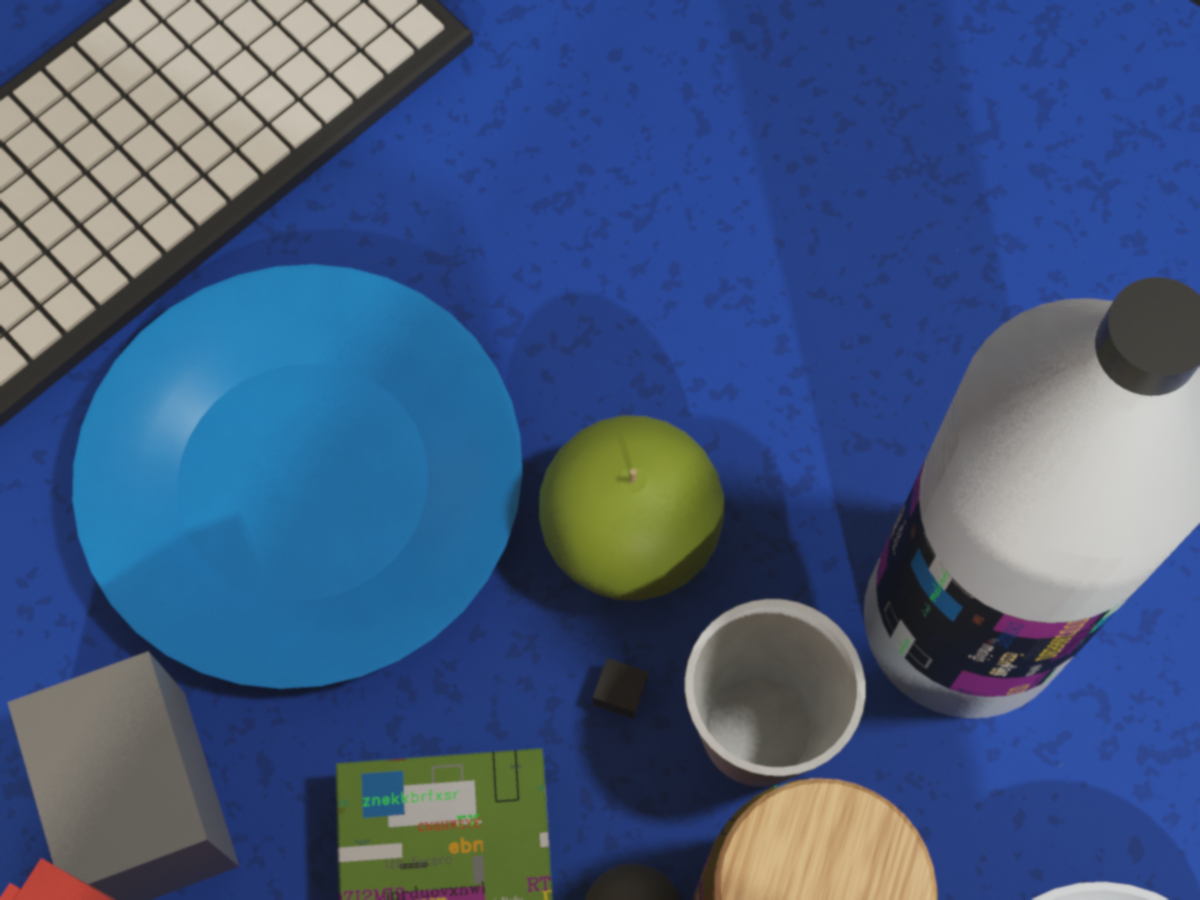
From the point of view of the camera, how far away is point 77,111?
0.91 meters

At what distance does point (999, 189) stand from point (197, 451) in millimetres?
385

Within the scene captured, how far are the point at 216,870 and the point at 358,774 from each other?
0.07 meters

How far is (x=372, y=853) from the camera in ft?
2.57

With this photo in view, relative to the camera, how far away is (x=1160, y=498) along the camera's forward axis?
23.48 inches

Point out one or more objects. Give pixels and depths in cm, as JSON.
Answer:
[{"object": "block", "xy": [620, 688], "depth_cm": 81.8}]

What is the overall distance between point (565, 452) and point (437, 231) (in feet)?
0.50

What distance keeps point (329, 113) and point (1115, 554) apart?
45.3 cm

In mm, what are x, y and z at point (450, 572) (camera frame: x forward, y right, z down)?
(835, -63, 52)

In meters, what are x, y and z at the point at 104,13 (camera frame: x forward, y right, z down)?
(0.929, -0.234, -0.206)

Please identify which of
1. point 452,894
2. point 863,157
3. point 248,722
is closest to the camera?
point 452,894

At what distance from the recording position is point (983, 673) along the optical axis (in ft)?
2.49

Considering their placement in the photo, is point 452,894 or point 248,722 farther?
point 248,722

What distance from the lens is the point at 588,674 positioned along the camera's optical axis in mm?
835

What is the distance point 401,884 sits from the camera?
778 millimetres

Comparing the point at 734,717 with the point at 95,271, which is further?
the point at 95,271

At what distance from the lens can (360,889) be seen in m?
0.78

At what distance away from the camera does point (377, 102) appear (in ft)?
3.00
